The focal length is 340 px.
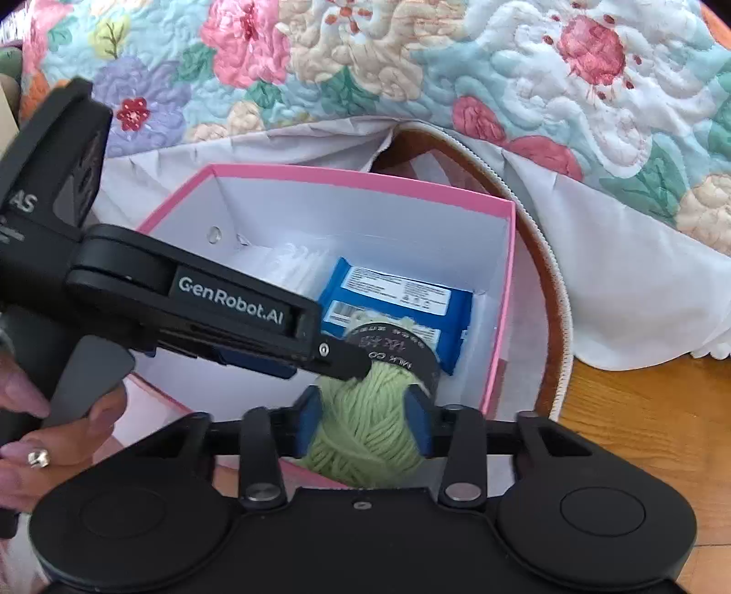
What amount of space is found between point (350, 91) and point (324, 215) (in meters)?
0.115

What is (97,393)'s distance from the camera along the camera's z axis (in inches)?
3.99

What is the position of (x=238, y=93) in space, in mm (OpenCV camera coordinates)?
(-135, -243, 297)

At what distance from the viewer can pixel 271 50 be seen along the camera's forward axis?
236 millimetres

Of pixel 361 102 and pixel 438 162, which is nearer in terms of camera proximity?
pixel 361 102

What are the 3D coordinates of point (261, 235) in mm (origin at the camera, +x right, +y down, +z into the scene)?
(-110, -88, 354)

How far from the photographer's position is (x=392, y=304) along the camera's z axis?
283mm

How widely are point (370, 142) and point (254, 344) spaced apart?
281 millimetres

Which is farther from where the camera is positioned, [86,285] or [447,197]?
[447,197]

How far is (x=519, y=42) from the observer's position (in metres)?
0.133

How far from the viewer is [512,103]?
17.0 centimetres

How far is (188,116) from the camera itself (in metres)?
0.313

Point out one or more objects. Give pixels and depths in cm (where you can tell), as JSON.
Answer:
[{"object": "pink box", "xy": [500, 292]}, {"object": "round rug", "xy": [555, 320], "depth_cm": 24.2}, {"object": "flowered quilt", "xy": [411, 68], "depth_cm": 19.3}]

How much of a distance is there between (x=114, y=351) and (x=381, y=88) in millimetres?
255

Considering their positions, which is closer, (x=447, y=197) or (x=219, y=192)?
(x=447, y=197)

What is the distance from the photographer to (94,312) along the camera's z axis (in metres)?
0.094

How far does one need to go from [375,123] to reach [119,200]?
1.159ft

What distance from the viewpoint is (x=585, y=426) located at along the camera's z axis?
232mm
